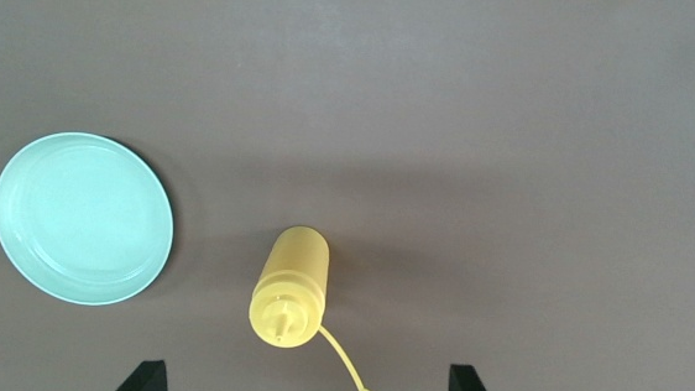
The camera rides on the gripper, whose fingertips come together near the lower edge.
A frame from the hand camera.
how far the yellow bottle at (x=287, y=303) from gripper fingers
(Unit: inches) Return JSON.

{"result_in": 9.2}

